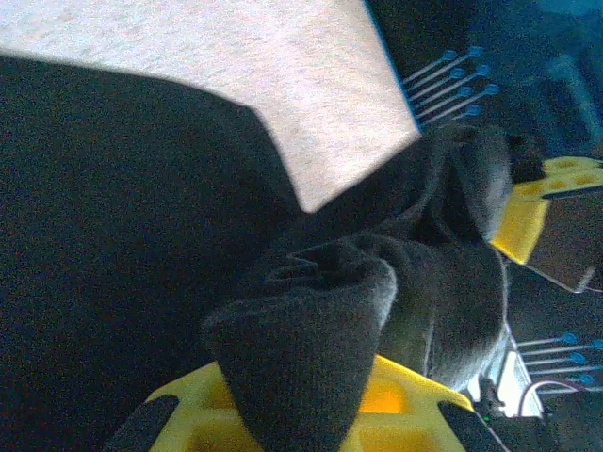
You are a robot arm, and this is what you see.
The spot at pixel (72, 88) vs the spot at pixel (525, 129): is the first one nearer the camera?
yes

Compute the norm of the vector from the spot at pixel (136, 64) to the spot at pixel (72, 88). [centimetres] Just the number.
5.9

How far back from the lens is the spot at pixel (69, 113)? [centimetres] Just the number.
17.4

